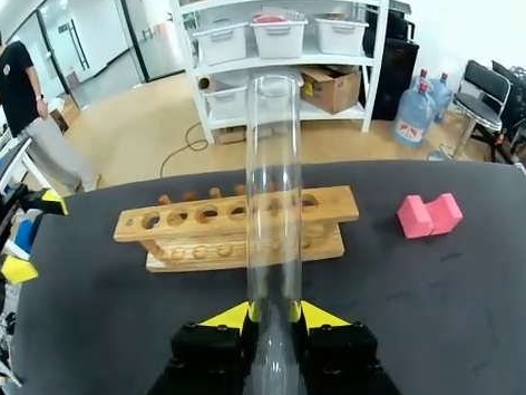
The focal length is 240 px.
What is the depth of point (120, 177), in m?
1.513
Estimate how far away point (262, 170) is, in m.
0.096
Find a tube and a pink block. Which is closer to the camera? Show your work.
Tube: at (272, 97), depth ≈ 9.8 cm
Pink block: at (414, 215), depth ≈ 25.5 cm
Compare the depths: 9.8 < 25.5
Closer to the camera: tube
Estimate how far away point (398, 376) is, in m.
0.186
